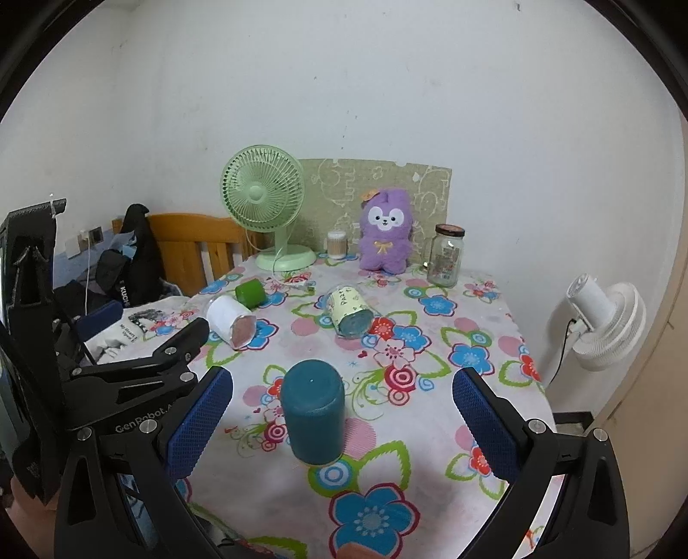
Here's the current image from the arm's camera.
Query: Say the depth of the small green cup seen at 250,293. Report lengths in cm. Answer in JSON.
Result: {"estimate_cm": 49.6}
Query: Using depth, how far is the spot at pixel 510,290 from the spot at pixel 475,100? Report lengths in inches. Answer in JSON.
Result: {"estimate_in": 22.4}
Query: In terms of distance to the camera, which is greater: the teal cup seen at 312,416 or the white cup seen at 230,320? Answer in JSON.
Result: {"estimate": "white cup"}
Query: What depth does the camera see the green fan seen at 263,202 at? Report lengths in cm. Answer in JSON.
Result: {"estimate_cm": 56.0}
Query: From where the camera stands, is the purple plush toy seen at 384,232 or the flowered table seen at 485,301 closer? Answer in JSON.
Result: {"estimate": "flowered table"}
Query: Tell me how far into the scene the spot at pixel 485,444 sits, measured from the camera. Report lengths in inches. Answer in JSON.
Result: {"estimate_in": 2.9}
